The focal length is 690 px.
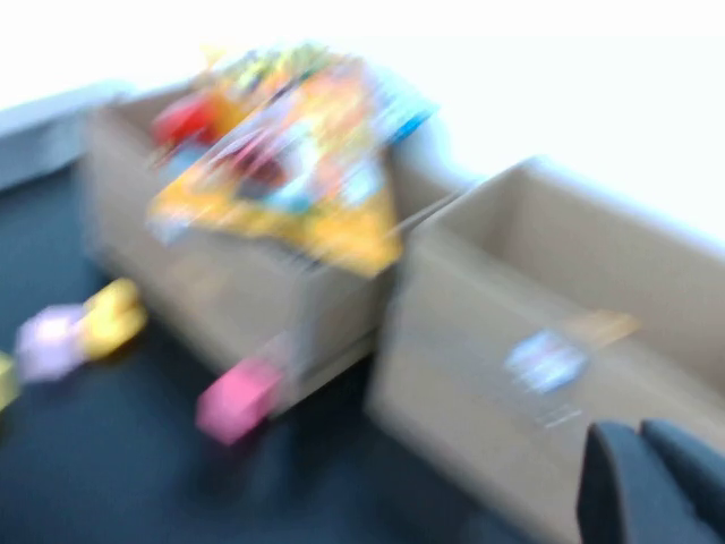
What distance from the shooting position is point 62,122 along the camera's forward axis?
88.5 centimetres

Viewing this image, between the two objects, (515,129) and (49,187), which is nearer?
(515,129)

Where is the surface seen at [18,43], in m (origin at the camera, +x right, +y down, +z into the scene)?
(-0.427, -0.304, 0.866)

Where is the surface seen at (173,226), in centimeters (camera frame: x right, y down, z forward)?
(-15.9, -5.2, 58.6)

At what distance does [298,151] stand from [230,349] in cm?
21.0

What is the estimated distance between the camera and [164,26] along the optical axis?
2.821 ft

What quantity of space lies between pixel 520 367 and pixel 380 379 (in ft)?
0.506

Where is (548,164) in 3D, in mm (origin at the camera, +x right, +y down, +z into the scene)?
(167, -108, 610)

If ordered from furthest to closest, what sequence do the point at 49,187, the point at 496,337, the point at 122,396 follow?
1. the point at 49,187
2. the point at 122,396
3. the point at 496,337

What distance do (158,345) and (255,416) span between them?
13.1 centimetres

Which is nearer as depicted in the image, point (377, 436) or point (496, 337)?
point (496, 337)

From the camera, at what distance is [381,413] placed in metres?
0.614

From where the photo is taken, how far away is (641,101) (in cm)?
55.4

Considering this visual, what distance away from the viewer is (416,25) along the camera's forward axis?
645mm

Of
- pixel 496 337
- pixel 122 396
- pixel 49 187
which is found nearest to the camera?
pixel 496 337

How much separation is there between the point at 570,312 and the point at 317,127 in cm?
30.0

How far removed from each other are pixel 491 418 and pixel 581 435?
75 millimetres

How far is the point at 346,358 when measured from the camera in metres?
0.625

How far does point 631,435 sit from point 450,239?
455mm

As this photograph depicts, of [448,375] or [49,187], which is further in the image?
[49,187]

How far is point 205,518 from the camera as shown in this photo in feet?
1.671

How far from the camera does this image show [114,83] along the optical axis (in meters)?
0.929

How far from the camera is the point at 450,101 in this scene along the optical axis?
2.156 feet
